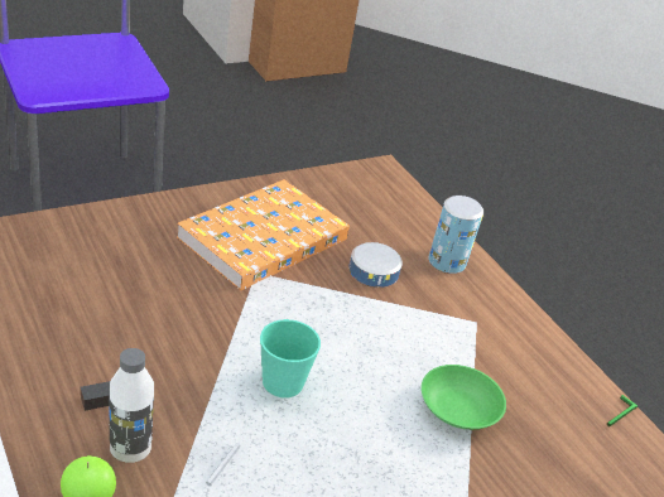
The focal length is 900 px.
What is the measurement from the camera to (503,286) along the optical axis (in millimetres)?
1547

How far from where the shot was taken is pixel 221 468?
113.7 cm

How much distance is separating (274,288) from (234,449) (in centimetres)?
34.9

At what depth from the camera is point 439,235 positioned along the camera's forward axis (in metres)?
1.52

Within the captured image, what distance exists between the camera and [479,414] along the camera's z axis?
129.3cm

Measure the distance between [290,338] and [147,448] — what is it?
26.4cm

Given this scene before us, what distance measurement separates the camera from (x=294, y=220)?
155.5 centimetres

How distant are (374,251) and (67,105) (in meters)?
1.36

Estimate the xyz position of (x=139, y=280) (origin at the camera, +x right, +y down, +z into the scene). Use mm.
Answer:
(-305, 51, 1411)

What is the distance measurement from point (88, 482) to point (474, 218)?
0.76m

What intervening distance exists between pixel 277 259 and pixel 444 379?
0.34 meters

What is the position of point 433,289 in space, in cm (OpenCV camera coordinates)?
(16.9, 6.9, 151.2)

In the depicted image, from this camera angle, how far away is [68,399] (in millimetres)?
1195

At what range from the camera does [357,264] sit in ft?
4.86

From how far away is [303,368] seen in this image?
1.22 metres

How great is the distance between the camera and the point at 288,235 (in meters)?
1.52

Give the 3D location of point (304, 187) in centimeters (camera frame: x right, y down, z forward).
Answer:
(-5.1, -11.5, 169.6)

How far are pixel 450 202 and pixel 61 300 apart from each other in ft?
2.12
